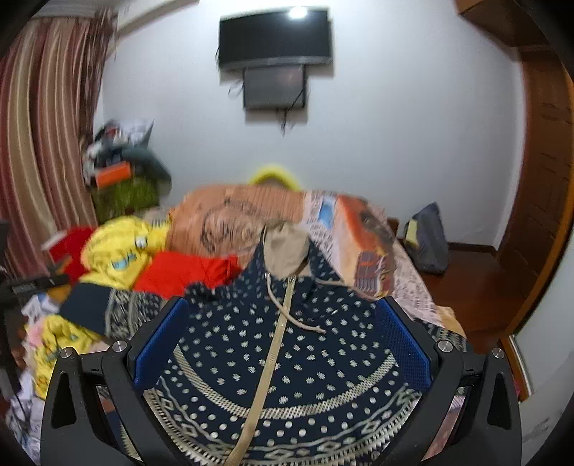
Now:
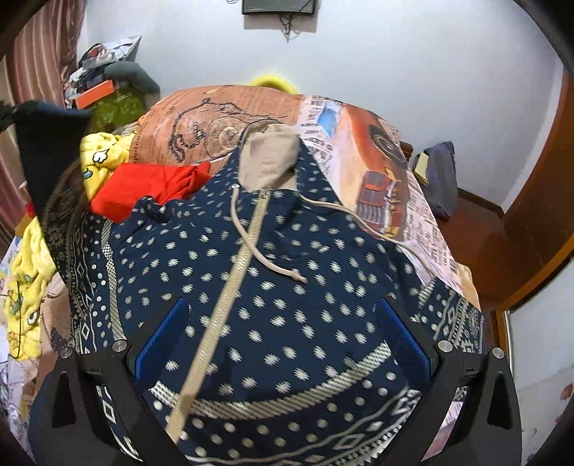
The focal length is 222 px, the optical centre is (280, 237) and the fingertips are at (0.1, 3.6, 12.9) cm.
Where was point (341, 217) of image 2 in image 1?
[344, 290]
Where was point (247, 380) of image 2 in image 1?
[296, 394]
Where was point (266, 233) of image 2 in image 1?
[295, 306]
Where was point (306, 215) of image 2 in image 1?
[320, 292]
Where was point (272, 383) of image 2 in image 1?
[312, 394]
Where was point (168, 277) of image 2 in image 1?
[228, 338]
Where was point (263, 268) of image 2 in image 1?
[296, 328]
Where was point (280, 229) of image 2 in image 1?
[304, 302]
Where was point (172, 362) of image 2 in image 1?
[241, 389]
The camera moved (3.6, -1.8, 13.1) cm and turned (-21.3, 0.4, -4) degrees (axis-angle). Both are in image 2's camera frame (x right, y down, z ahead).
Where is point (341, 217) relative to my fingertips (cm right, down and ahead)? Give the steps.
Same point in image 1: (344, 290)
Lens distortion: small
Without the rotation = (344, 290) rotated by (21.3, -0.4, 4) degrees = (340, 211)
Disparity in y = 211 - 217 = -6 px, too small to triangulate
Depth by eye ≈ 27.4 cm
Right of the camera ≈ 7.8 cm
Down from the camera ≈ -2.5 cm
Offset = (right, down, depth) - fingertips = (7.8, -2.5, 27.4) - (0.1, 3.6, 12.9) = (7.7, -6.1, 14.5) cm
Between the fingers? no
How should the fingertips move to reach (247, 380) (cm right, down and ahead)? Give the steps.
Same point in image 1: (296, 394)
Lens distortion: too large to triangulate
Depth by eye ≈ 15.8 cm
Right of the camera ≈ -2.8 cm
Down from the camera ≈ 12.2 cm
Offset = (right, down, depth) - fingertips = (-2.8, 12.2, 15.8) - (0.1, 3.6, 12.9) = (-2.9, 8.6, 2.9) cm
Between the fingers? no
